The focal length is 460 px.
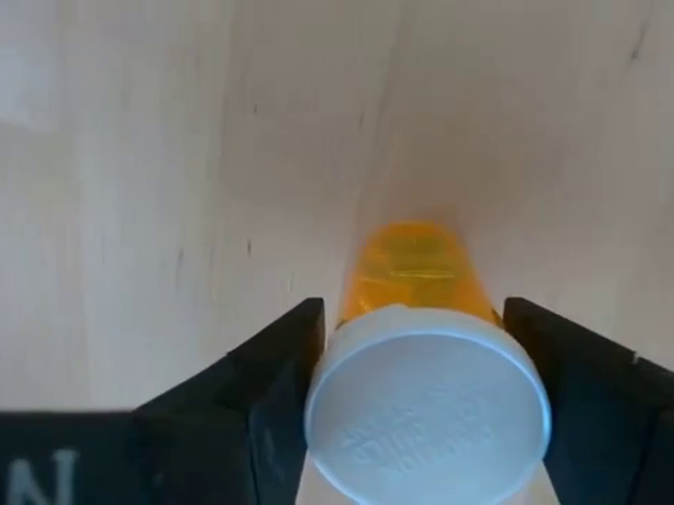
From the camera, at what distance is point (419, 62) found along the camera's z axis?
13.0 cm

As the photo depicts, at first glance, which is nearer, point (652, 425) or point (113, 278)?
point (652, 425)

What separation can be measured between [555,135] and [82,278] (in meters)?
0.17

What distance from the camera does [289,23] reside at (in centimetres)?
13.0

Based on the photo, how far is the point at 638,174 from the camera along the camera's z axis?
13.4 cm

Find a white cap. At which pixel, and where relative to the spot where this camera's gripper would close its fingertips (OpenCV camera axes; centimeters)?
(426, 401), offset (-0.2, 0.7, -3.3)

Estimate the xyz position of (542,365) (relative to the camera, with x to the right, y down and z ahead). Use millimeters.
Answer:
(40, 22, 85)

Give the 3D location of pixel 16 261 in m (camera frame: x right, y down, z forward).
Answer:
(-0.115, 0.003, 0.170)

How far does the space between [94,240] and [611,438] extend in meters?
0.16

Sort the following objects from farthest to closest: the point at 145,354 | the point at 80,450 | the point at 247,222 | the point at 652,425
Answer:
the point at 145,354
the point at 247,222
the point at 652,425
the point at 80,450

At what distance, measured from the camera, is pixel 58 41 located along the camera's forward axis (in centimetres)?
14.0

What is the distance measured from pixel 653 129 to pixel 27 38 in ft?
0.62

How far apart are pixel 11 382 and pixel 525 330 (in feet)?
0.66

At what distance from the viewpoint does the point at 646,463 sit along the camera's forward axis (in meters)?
0.06

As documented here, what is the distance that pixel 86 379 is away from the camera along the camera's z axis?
186 millimetres

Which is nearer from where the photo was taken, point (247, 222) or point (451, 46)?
point (451, 46)

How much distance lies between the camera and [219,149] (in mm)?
146

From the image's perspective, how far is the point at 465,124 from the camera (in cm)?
13.4

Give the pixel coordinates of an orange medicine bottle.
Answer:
(414, 267)
